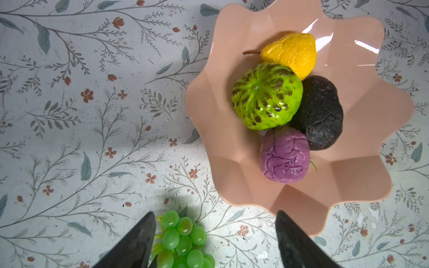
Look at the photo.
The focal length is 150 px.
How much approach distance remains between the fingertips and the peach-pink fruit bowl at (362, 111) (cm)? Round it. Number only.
13
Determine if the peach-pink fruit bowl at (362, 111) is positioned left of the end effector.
no
